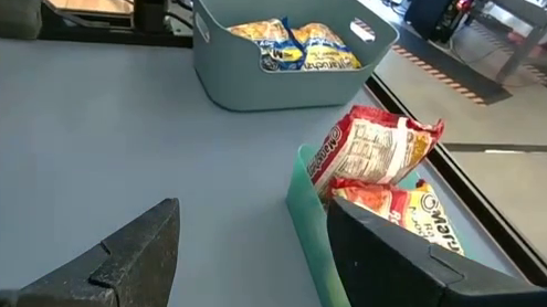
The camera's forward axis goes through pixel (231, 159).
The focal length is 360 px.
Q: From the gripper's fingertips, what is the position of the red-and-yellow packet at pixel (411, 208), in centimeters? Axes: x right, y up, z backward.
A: 15.0, -2.6, -21.2
